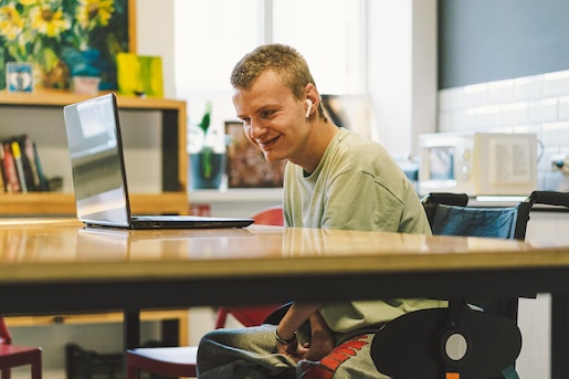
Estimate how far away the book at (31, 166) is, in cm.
417.2
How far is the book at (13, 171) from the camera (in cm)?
411.3
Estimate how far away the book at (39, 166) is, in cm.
419.9
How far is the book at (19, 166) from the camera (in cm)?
413.3
